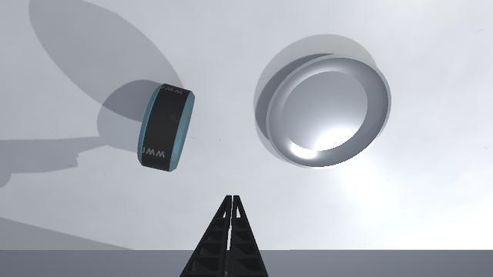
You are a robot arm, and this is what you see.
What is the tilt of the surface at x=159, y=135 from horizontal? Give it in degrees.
19 deg.
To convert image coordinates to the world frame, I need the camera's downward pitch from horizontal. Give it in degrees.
61 deg.
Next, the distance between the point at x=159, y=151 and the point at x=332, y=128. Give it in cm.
20.6 cm.
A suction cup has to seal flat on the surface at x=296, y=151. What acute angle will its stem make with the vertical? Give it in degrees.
28 deg.
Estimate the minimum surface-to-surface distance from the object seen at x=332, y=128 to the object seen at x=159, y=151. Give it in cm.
8.0 cm.
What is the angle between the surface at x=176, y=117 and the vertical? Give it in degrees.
45 deg.
